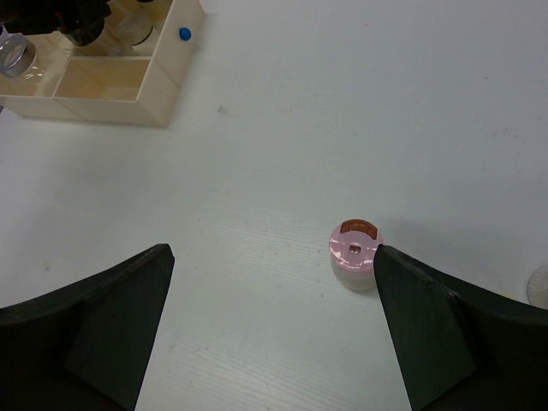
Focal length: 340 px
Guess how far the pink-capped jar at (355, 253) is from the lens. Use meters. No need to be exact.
0.28
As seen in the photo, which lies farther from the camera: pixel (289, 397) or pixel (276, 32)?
pixel (276, 32)
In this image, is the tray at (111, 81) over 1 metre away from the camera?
no
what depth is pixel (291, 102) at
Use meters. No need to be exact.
0.47
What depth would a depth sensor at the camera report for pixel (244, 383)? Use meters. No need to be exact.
0.38
